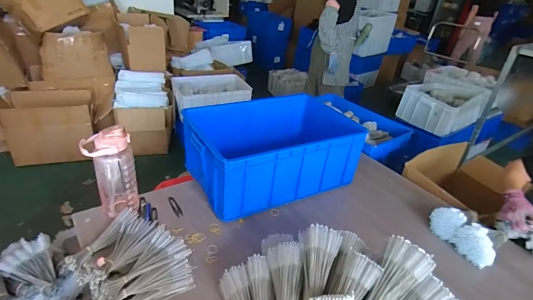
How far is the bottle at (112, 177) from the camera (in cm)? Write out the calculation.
Opposite edges: (103, 129), (136, 211)
Real size ≈ 27.0 cm
Size in pixels = sqrt((136 - 103)^2 + (211 - 129)^2) = 88 px
Focal length ≈ 330 px
Distance from the camera = focal length * real size / size in pixels = 330 * 27.0 / 88 = 101.2 cm
